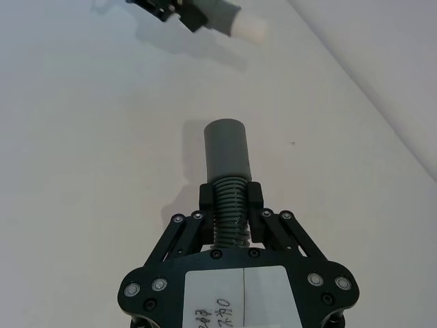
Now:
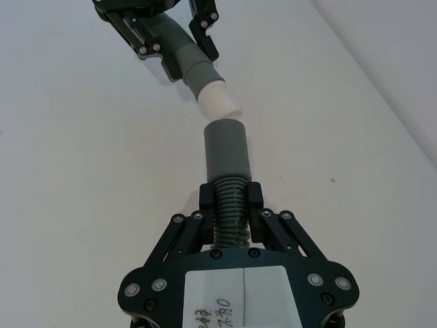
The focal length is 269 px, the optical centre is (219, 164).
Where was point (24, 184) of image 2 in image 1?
out of view
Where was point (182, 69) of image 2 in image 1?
moved
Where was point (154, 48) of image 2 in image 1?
moved
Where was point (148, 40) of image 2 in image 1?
moved
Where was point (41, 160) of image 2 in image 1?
out of view
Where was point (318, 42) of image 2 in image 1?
out of view
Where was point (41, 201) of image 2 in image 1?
out of view
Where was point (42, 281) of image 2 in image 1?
out of view
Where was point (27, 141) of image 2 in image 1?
out of view
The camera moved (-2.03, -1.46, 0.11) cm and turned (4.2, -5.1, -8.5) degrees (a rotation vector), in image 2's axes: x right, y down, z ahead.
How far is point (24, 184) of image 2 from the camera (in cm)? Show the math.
In image 1: out of view, so can't triangulate
Depth by eye ≈ 22.0 cm
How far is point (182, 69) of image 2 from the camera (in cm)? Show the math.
In image 1: it moved, so can't triangulate
Depth by eye ≈ 18.6 cm
